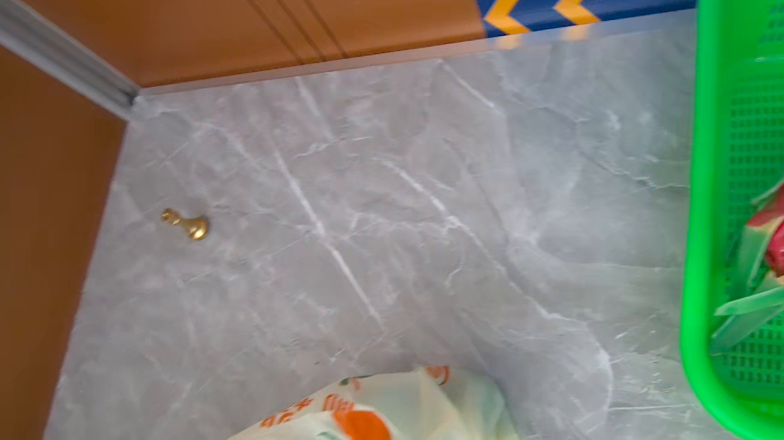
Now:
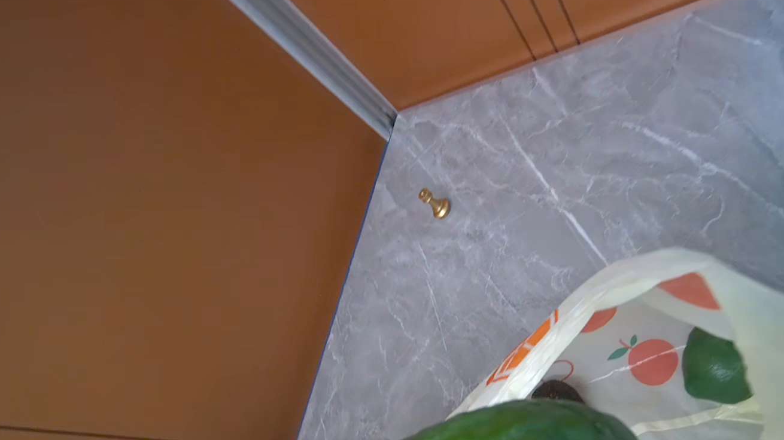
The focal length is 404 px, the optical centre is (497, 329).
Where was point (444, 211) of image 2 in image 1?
[201, 232]
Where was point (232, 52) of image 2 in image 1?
out of view
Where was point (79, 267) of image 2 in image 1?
out of view
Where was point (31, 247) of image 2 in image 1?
out of view
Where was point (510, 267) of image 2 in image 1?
[277, 304]
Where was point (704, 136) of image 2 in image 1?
[450, 189]
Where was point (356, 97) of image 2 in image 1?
[67, 68]
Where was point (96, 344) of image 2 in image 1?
out of view
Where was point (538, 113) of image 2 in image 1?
[303, 132]
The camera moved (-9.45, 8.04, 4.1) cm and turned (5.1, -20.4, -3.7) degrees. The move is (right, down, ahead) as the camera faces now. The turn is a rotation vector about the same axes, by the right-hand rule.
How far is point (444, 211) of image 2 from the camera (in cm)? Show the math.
Match in image 1: (201, 232)
Lens distortion: small, but non-square pixels can throw off triangulation
Estimated depth ≈ 60.2 cm
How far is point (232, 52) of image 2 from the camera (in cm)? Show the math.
Match in image 1: out of view, so can't triangulate
Estimated depth ≈ 60.3 cm
